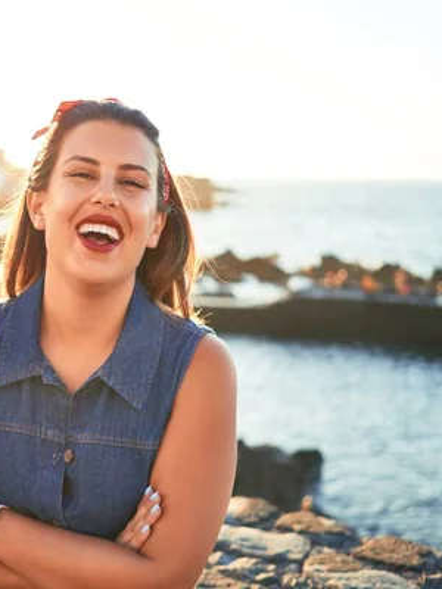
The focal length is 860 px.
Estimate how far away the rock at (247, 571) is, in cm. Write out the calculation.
Opposite edges: (215, 568), (279, 576)
True size ≈ 23.5 cm
Size in pixels = √((279 - 215)² + (576 - 568)²) = 64 px
Depth = focal length × true size / size in pixels = 860 × 23.5 / 64 = 315.8 cm
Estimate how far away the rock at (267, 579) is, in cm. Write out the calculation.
Opposite edges: (253, 581), (280, 580)
True size ≈ 9.7 cm
Size in pixels = √((280 - 253)² + (581 - 580)²) = 27 px
Depth = focal length × true size / size in pixels = 860 × 9.7 / 27 = 309.0 cm
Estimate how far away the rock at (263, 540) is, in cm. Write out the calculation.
Opposite edges: (218, 538), (310, 550)
True size ≈ 36.3 cm
Size in pixels = √((310 - 218)² + (550 - 538)²) = 93 px
Depth = focal length × true size / size in pixels = 860 × 36.3 / 93 = 335.7 cm
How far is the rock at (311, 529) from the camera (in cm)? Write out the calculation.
Opposite edges: (280, 516), (358, 544)
True size ≈ 36.1 cm
Size in pixels = √((358 - 280)² + (544 - 516)²) = 83 px
Depth = focal length × true size / size in pixels = 860 × 36.1 / 83 = 374.0 cm
